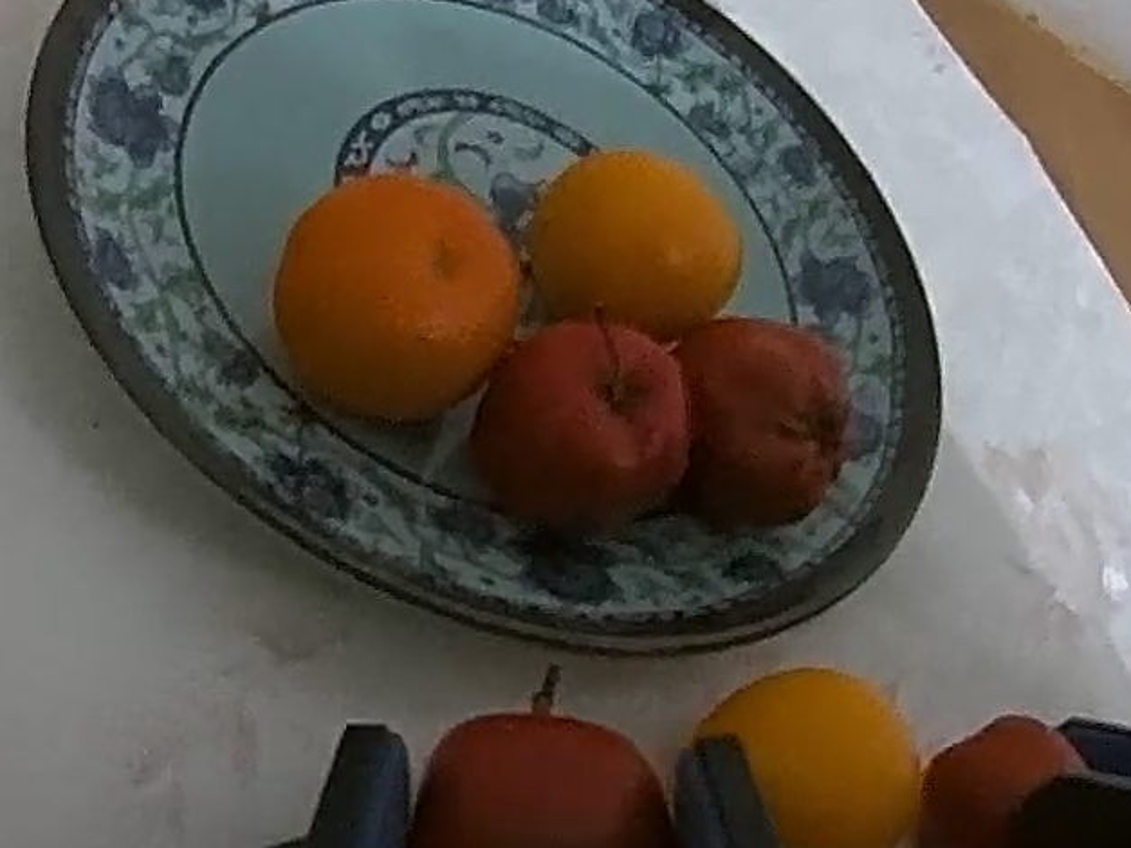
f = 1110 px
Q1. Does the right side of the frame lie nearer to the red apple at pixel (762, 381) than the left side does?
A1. yes

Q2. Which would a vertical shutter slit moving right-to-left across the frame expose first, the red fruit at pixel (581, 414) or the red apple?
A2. the red apple

